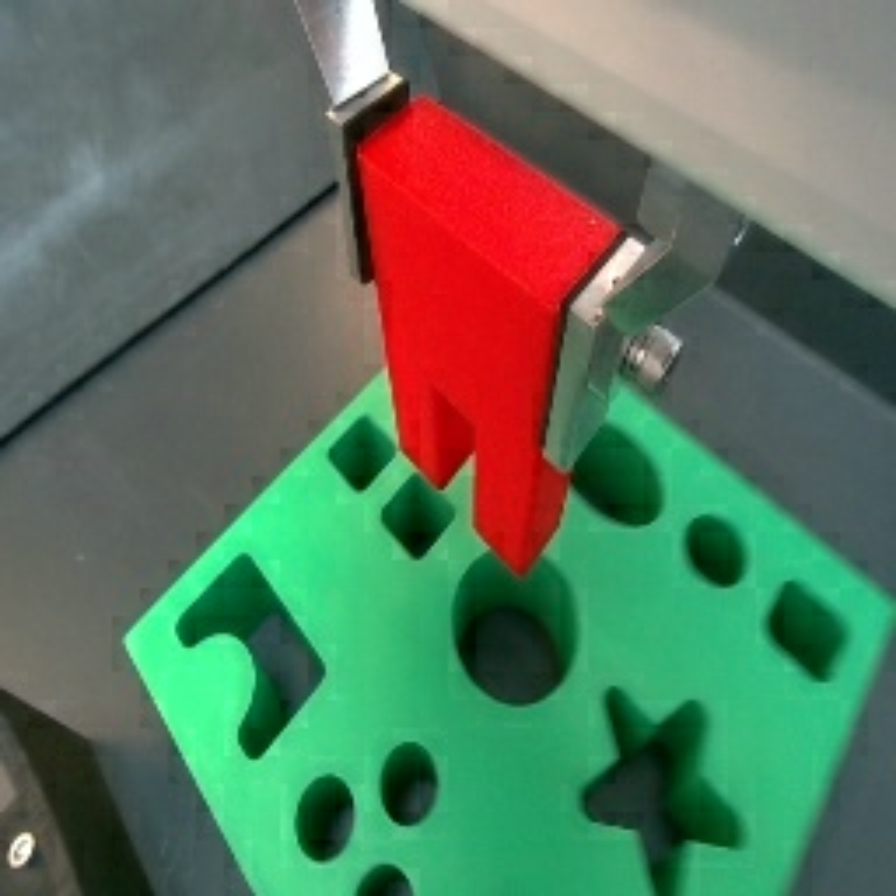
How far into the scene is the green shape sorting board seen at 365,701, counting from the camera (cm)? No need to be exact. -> Approximately 22 centimetres.
